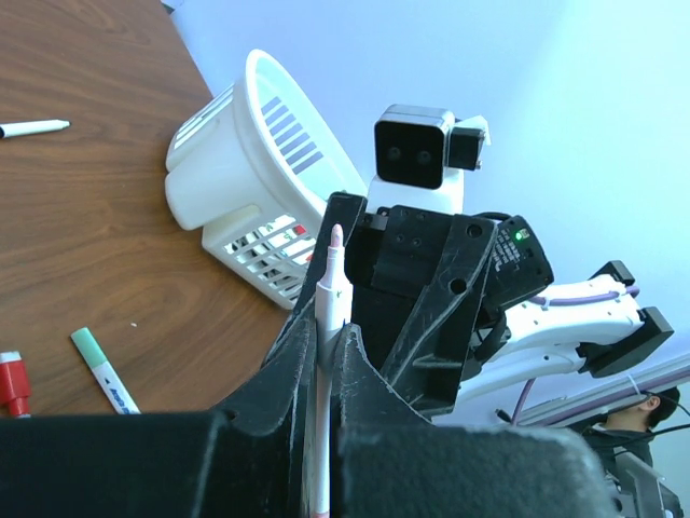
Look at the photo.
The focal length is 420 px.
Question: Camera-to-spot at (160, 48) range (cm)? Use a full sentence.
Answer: The camera sees the spot at (160, 48) at a depth of 66.9 cm.

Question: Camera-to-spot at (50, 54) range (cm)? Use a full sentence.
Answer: The camera sees the spot at (50, 54) at a depth of 43.1 cm.

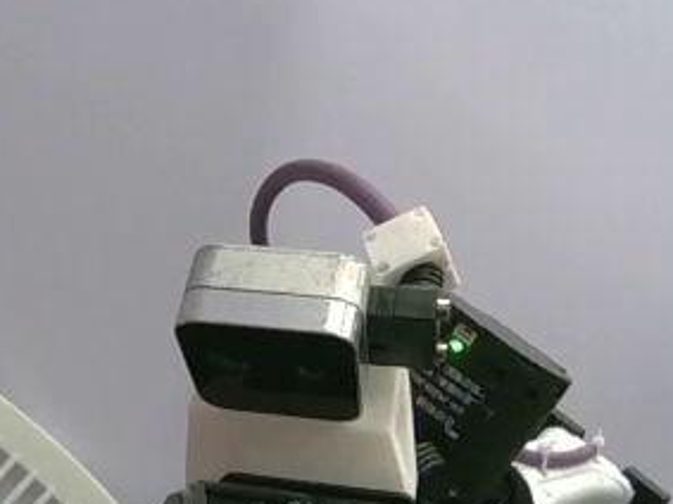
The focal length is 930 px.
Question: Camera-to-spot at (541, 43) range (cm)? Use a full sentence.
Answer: The camera sees the spot at (541, 43) at a depth of 85.4 cm.

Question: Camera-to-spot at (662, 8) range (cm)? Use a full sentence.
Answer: The camera sees the spot at (662, 8) at a depth of 86.0 cm.

